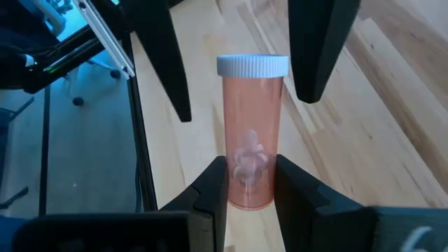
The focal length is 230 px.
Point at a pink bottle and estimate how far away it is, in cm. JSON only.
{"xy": [253, 73], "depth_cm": 7.9}
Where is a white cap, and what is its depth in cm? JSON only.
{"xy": [239, 66], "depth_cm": 8.1}
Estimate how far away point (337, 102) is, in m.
0.27
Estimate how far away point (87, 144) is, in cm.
157.9
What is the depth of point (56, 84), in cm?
193.2
